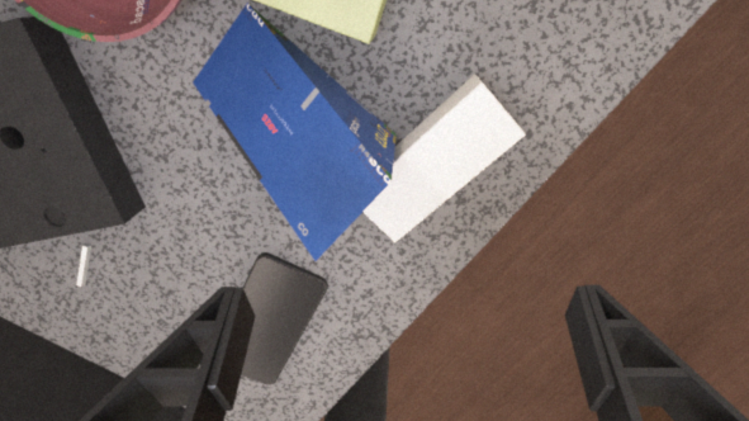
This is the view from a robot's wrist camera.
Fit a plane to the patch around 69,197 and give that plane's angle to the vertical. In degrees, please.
90 degrees
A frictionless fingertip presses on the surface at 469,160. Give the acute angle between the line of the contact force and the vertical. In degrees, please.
0 degrees
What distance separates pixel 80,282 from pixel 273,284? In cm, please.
18.2cm
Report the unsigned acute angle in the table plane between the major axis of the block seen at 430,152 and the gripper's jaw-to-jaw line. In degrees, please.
42 degrees
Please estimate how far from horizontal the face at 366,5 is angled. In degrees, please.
0 degrees
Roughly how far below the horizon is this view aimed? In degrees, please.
66 degrees
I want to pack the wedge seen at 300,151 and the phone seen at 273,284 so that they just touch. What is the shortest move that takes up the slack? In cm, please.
7.8cm
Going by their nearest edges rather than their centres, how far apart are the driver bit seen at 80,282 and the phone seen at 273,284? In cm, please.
13.3cm
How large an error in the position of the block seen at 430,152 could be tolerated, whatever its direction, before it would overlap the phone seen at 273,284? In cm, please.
8.9cm
